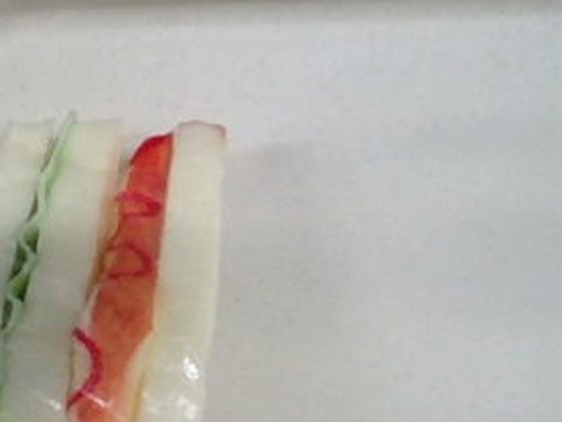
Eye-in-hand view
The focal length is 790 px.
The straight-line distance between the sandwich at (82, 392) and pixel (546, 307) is 15 cm.
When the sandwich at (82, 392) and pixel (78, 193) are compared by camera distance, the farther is pixel (78, 193).
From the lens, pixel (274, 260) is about 20 cm away.
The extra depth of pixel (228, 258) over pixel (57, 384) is 9 cm.
